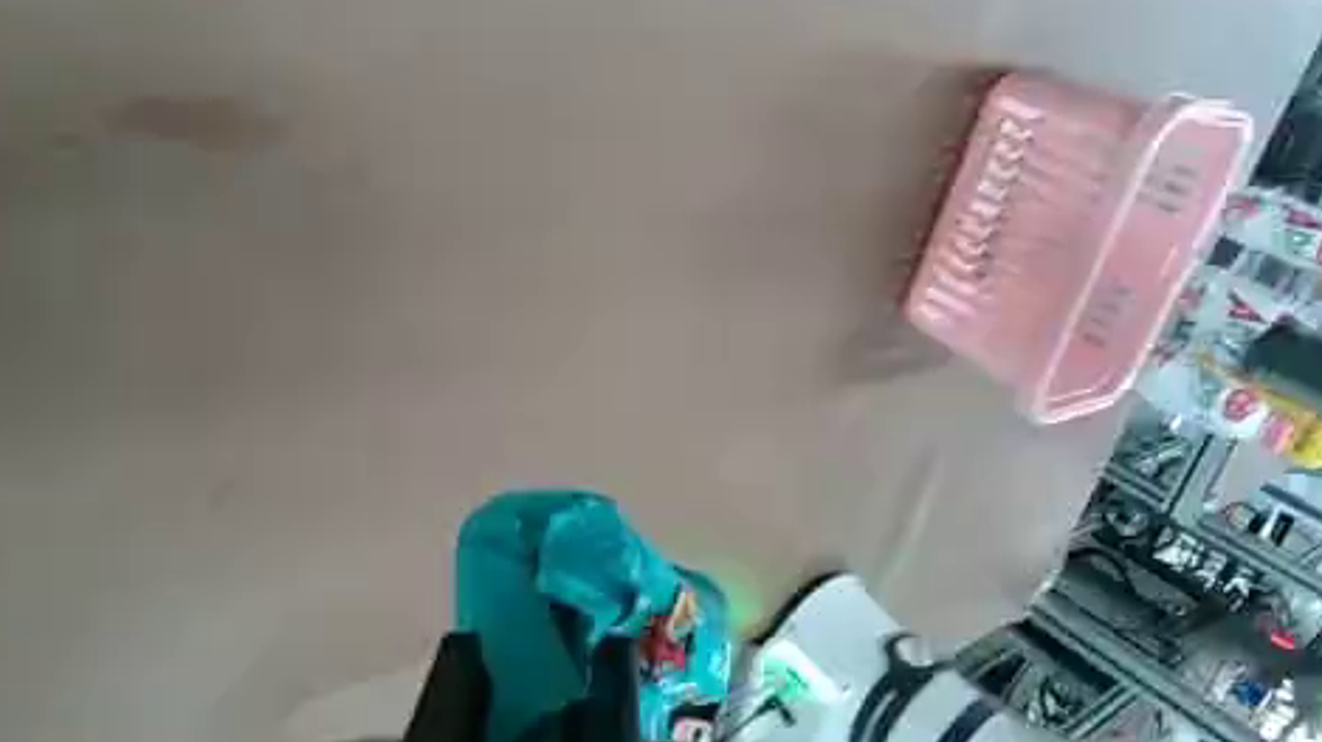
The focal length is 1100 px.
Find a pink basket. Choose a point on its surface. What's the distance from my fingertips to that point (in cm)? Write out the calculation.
Where the fingertips would meet: at (541, 692), depth ≈ 15.6 cm
Pink basket: at (1086, 196), depth ≈ 82.4 cm
Forward = object depth - fingertip depth = 82.4 - 15.6 = 66.8 cm
Right of the fingertips ≈ 37.6 cm
Down from the fingertips ≈ -15.7 cm
Distance = √(forward² + right² + down²) = √(66.8² + 37.6² + (-15.7)²) = 78.2 cm
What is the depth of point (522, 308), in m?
0.661
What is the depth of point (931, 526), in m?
1.239
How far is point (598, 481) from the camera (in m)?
0.791
